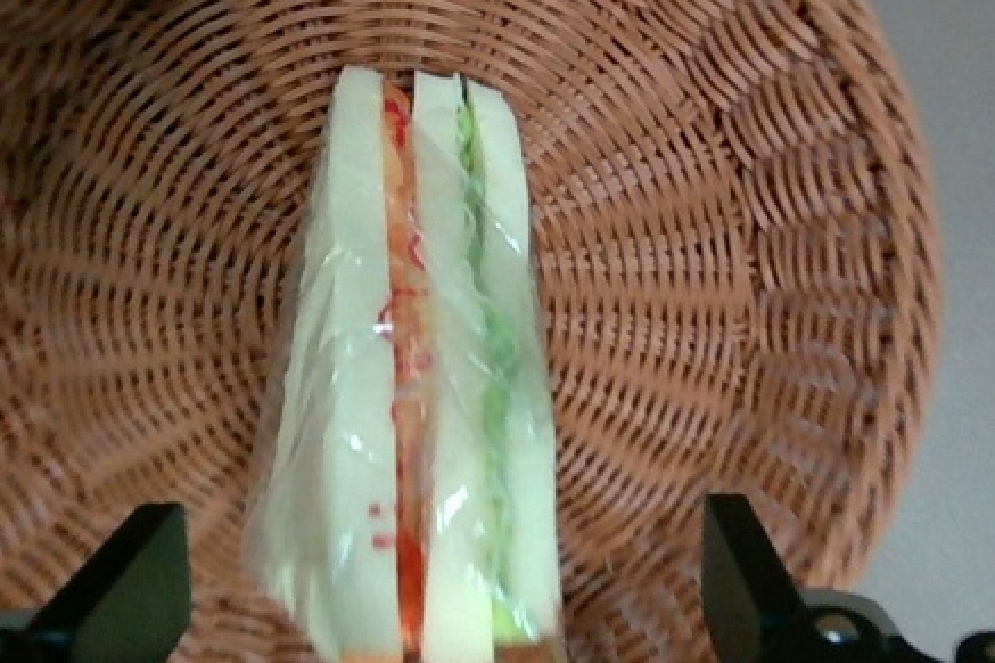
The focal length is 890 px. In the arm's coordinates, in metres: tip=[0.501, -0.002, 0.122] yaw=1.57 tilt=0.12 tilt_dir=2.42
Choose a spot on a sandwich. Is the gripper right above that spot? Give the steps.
Sandwich: at (422, 390)
Spot straight below the gripper: (505, 404)
Error right in the image ≈ -0.020 m
Error up in the image ≈ 0.006 m
Image right, in the arm's axes = (cos(yaw), sin(yaw)) = (cos(1.57), sin(1.57)) = (0.001, 1.000)
Image up, in the arm's axes = (-sin(yaw), cos(yaw)) = (-1.000, 0.001)
Move = error right × image right + error up × image up = -0.020 × (0.001, 1.000) + 0.006 × (-1.000, 0.001) = (-0.006, -0.020) m
Target = tip + move = (0.501, -0.002) + (-0.006, -0.020) = (0.495, -0.022) m
Distance to move = √((-0.006)² + (-0.020)²) = 0.021 m
Lined up (within 0.02 m)? 0.021 ≥ 0.02, so no
